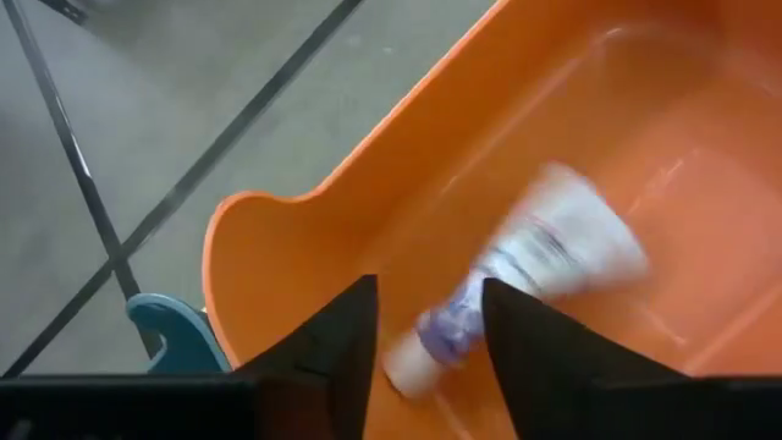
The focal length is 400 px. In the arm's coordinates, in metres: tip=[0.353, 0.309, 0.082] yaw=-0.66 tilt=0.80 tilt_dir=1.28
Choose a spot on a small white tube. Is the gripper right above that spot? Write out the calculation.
Small white tube: at (537, 264)
Spot straight below the gripper: (456, 312)
Gap right in the image ≈ 0.029 m
Gap up in the image ≈ 0.015 m
Image right, in the arm's axes = (cos(yaw), sin(yaw)) = (cos(-0.66), sin(-0.66)) = (0.790, -0.613)
Image up, in the arm's axes = (-sin(yaw), cos(yaw)) = (0.613, 0.790)
Move = gap right × image right + gap up × image up = 0.029 × (0.790, -0.613) + 0.015 × (0.613, 0.790) = (0.032, -0.006) m
Target = tip + move = (0.353, 0.309) + (0.032, -0.006) = (0.385, 0.303) m
Length of the move = √(0.032² + (-0.006)²) = 0.033 m
Lined up (within 0.02 m)? 0.033 ≥ 0.02, so no
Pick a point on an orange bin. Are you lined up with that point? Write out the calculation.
Orange bin: at (365, 194)
Spot straight below the gripper: (456, 312)
Gap right in the image ≈ -0.031 m
Gap up in the image ≈ 0.046 m
Image right, in the arm's axes = (cos(yaw), sin(yaw)) = (cos(-0.66), sin(-0.66)) = (0.790, -0.613)
Image up, in the arm's axes = (-sin(yaw), cos(yaw)) = (0.613, 0.790)
Move = gap right × image right + gap up × image up = -0.031 × (0.790, -0.613) + 0.046 × (0.613, 0.790) = (0.004, 0.055) m
Target = tip + move = (0.353, 0.309) + (0.004, 0.055) = (0.357, 0.364) m
Length of the move = √(0.004² + 0.055²) = 0.055 m
Lined up (within 0.02 m)? 0.055 ≥ 0.02, so no
